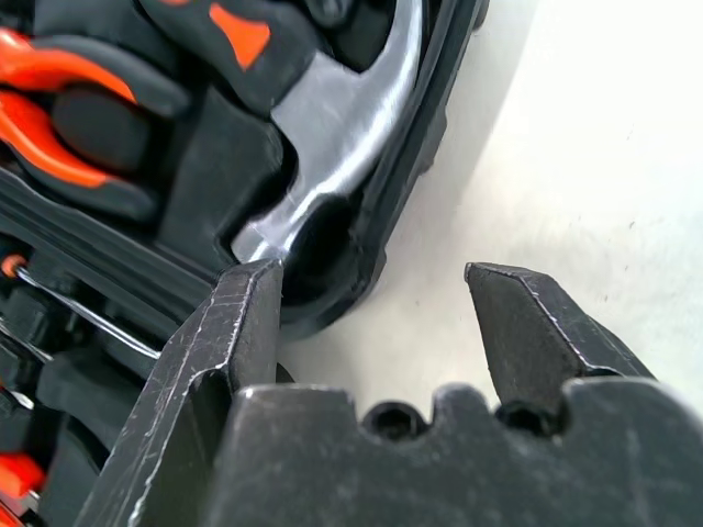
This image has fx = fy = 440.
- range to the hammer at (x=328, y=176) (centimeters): 13
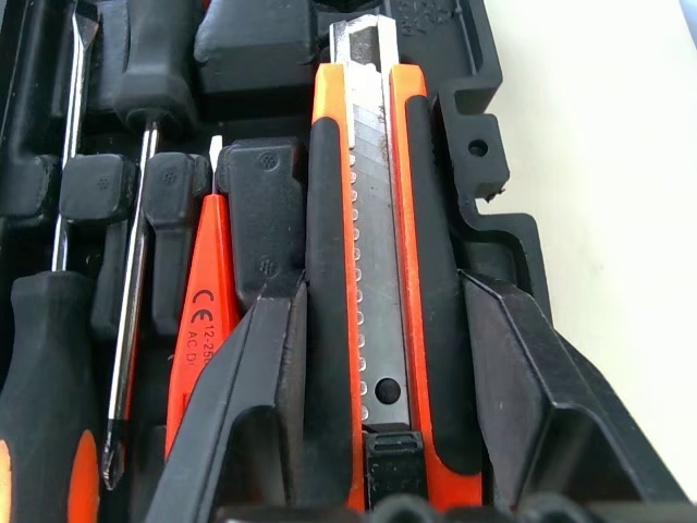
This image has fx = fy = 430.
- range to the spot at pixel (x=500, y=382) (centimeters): 7
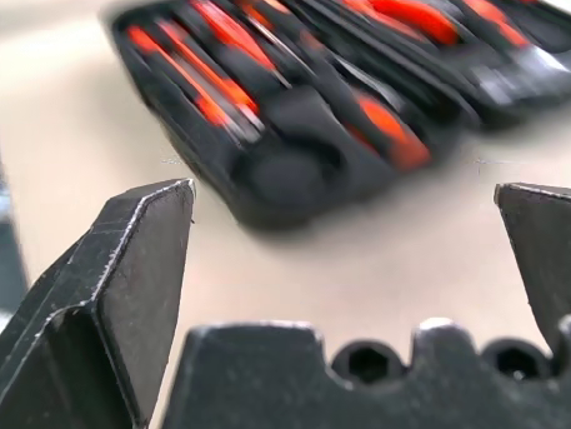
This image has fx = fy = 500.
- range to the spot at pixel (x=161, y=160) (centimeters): 26
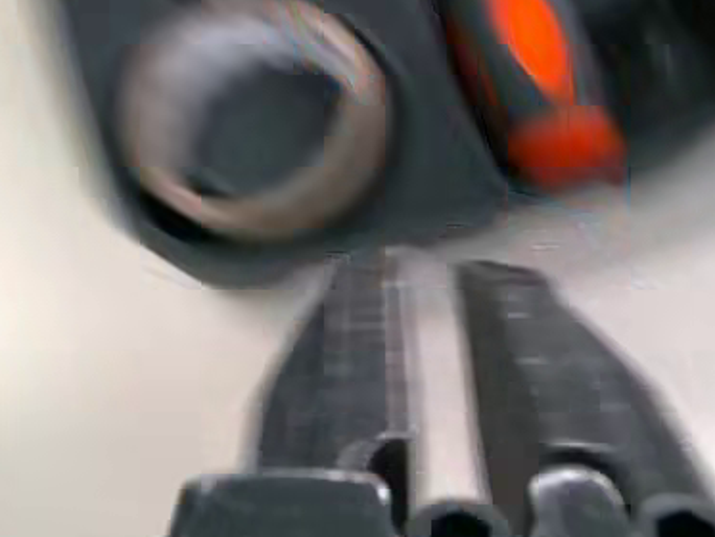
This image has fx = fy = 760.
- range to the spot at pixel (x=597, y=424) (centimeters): 7
